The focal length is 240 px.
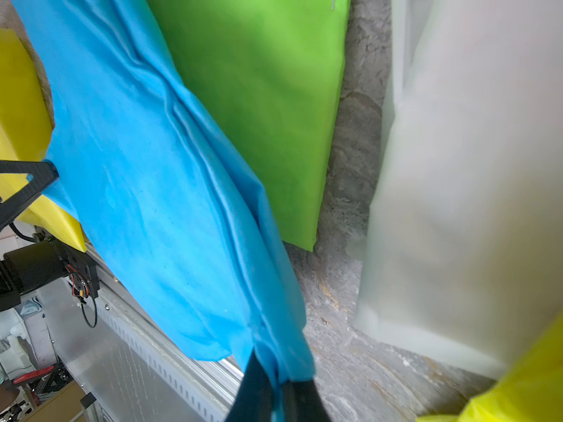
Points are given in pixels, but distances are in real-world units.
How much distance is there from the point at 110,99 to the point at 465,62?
0.136m

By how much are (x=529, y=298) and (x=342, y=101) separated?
10.0 centimetres

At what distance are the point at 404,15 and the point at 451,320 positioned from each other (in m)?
0.104

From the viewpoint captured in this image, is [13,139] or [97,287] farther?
[97,287]

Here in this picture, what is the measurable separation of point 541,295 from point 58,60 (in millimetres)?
229

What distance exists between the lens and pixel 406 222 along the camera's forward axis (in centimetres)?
8.9

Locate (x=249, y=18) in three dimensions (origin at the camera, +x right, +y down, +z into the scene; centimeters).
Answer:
(-1.4, -7.9, 10.4)

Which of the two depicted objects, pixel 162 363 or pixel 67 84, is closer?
pixel 67 84

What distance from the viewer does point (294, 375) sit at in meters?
0.067

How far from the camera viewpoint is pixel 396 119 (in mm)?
83

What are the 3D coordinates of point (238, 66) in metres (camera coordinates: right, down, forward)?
(-0.021, -0.065, 0.115)

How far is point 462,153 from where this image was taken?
73mm

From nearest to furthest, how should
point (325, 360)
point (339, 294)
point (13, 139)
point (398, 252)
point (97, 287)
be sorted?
point (398, 252) < point (339, 294) < point (325, 360) < point (13, 139) < point (97, 287)

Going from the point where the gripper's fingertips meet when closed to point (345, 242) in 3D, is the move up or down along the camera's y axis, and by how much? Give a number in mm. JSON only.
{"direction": "up", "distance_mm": 33}

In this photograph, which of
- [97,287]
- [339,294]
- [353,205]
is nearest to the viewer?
[353,205]

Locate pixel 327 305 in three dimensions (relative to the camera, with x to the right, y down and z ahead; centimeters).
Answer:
(3.1, 5.9, 15.9)

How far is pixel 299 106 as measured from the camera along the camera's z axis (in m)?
0.111

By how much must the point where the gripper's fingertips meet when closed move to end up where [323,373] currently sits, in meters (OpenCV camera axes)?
(0.031, 0.065, 0.084)

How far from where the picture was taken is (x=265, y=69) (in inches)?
4.34

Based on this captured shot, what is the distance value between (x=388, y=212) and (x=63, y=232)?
0.436m

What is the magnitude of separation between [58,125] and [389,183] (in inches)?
9.44

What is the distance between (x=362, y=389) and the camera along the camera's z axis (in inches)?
6.47

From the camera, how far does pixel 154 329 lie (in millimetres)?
314

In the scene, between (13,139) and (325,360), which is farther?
(13,139)

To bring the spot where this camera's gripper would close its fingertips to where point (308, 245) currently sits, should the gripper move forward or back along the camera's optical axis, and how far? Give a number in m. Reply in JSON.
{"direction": "forward", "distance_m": 0.043}

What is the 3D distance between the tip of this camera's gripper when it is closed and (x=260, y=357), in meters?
0.027

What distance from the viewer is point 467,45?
6.7cm
